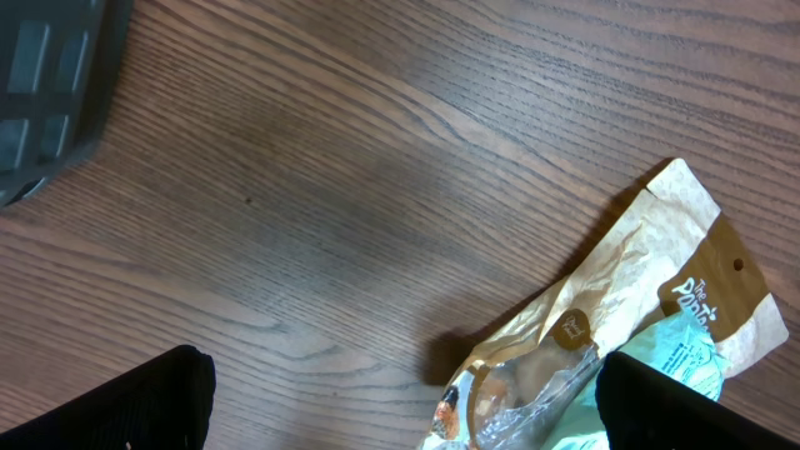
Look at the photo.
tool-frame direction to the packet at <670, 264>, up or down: down
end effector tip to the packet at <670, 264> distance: 19.9 cm
